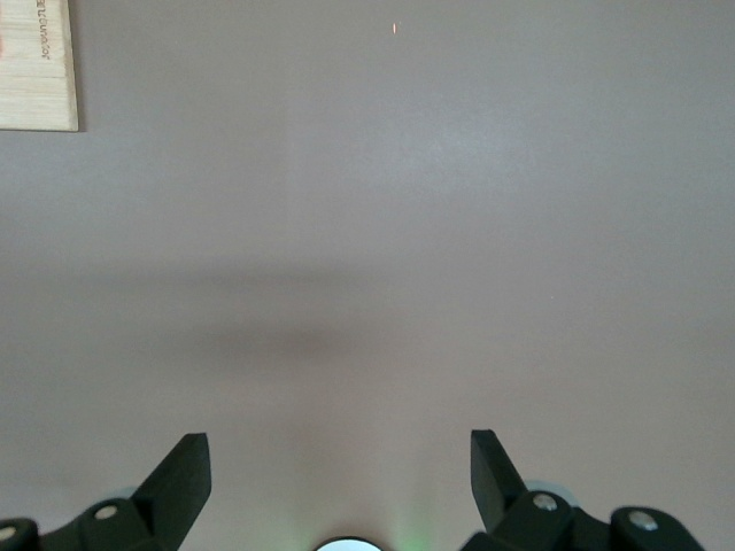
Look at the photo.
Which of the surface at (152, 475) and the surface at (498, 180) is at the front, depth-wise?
Looks like the surface at (152, 475).
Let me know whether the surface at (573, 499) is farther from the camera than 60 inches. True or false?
false
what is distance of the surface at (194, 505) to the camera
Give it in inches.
Somewhere near 5.4 inches.
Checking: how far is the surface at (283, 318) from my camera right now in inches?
It's roughly 24.8 inches from the lens.
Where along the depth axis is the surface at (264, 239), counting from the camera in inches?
Roughly 24.0 inches from the viewpoint.
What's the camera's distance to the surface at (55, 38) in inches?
It's 21.9 inches away.
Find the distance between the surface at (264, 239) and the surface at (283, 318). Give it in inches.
That's roughly 4.5 inches.
